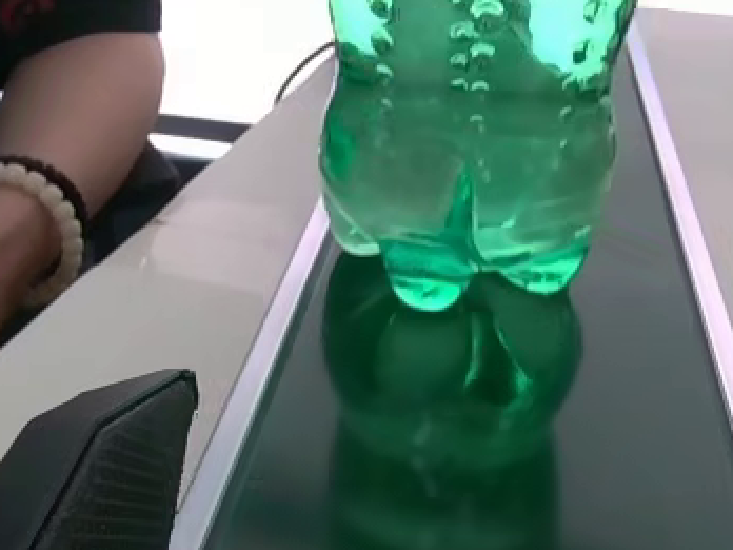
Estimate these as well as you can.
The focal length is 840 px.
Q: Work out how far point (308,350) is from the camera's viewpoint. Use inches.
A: 6.5 inches
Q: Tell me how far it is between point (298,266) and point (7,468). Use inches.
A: 5.0 inches
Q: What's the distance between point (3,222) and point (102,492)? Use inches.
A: 14.6 inches
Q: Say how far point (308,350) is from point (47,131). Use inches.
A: 14.3 inches
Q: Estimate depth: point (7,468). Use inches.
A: 2.8 inches
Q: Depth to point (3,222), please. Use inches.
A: 16.1 inches
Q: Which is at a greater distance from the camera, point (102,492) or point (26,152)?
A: Point (26,152)
